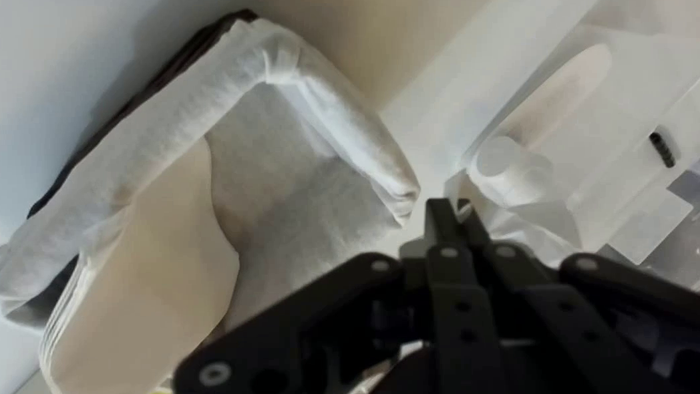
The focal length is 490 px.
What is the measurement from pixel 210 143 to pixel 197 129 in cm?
9.2

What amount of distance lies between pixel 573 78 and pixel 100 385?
1.255 feet

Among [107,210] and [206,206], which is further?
[206,206]

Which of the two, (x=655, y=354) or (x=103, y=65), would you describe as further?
(x=103, y=65)

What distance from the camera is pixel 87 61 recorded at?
24.6 centimetres

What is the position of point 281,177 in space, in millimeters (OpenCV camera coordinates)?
(-45, -13, 321)

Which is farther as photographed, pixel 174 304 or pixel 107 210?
pixel 174 304

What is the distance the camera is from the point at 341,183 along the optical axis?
1.007ft

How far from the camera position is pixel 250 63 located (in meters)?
0.194

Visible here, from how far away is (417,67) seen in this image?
33.4cm

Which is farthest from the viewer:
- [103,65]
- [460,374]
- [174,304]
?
[174,304]

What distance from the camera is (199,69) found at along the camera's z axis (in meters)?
0.206

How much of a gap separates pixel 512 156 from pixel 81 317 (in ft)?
1.011

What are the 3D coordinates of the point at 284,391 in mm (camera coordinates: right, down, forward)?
(-12, 35, 88)

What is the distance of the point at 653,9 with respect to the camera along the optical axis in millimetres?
399

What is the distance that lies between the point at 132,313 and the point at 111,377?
0.031m

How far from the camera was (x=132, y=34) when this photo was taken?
24.8 centimetres

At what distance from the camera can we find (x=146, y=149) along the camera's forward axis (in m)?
0.201

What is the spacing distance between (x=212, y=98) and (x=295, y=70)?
3.6 cm

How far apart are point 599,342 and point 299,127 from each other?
241mm

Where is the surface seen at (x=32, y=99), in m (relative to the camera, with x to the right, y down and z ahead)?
(-0.159, -0.049, 0.247)

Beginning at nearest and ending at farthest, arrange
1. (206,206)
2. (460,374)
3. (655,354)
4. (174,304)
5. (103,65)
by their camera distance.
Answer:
(460,374), (655,354), (103,65), (174,304), (206,206)

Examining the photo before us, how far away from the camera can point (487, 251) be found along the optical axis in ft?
0.425
